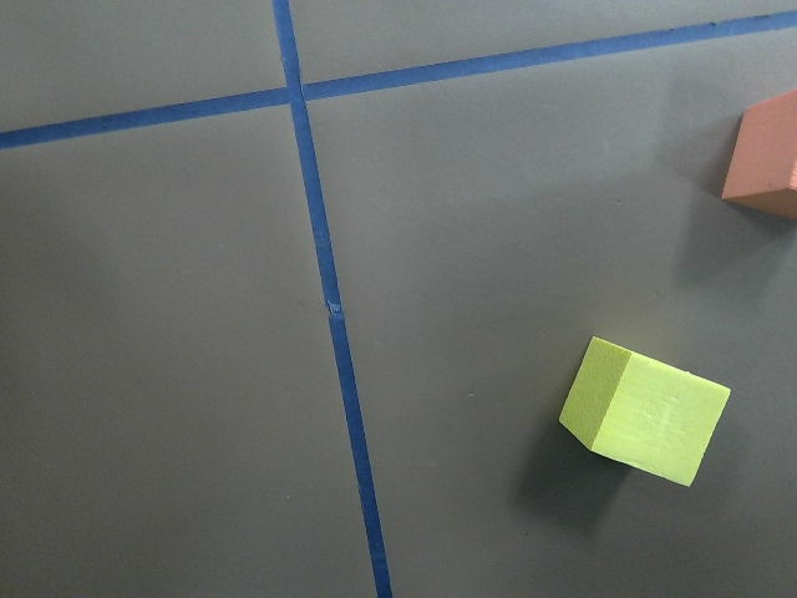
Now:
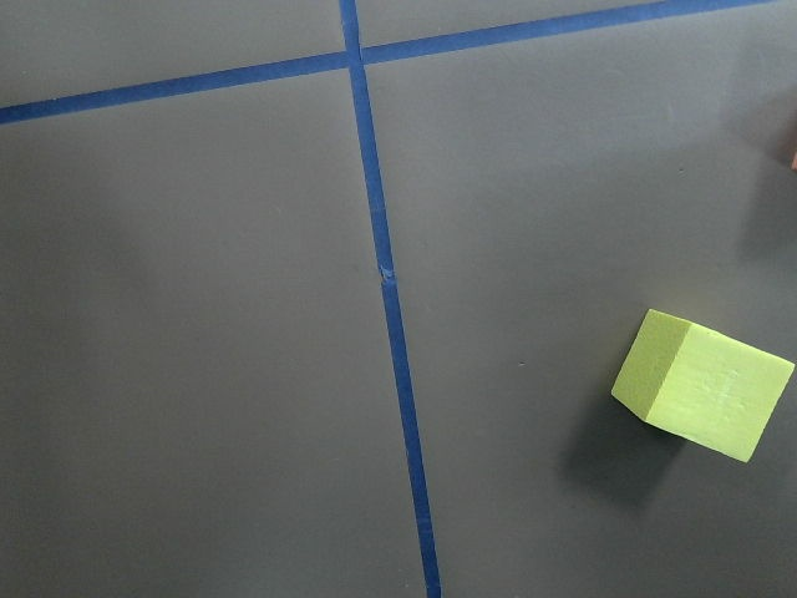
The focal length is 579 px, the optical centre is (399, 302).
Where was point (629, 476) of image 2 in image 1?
[579, 502]
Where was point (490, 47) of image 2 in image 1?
[430, 84]
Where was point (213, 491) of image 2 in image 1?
[159, 537]
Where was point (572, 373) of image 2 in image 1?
[520, 402]
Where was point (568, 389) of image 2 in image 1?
[517, 418]
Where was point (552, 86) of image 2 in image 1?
[492, 121]
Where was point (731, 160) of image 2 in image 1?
[665, 191]
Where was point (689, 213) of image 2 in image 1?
[627, 243]
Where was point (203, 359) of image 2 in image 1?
[146, 401]
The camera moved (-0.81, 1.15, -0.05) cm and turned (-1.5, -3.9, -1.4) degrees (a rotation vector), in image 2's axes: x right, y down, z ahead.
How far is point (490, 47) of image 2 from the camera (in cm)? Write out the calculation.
In image 1: (430, 84)
Lens distortion: small
With the camera's turn undone = (430, 84) rotated by (1.5, 3.9, 1.4) degrees = (476, 66)
Disparity in y = 66 - 47 = 19 px
Pixels from centre = 66 - 302 = -236 px
Depth = (focal length × move down - pixels from centre × move ahead) / disparity = (579 × 1.15 - (-236) × (-0.05)) / 19 = (665.85 - 11.8) / 19 = 654.05 / 19 = 34.4 cm
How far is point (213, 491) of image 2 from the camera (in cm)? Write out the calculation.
In image 1: (159, 537)
Lens distortion: small
With the camera's turn undone = (159, 537) rotated by (1.5, 3.9, 1.4) degrees = (201, 509)
Disparity in y = 509 - 491 = 18 px
Pixels from centre = 509 - 302 = 207 px
Depth = (focal length × move down - pixels from centre × move ahead) / disparity = (579 × 1.15 - 207 × (-0.05)) / 18 = (665.85 - (-10.35)) / 18 = 676.2 / 18 = 37.6 cm
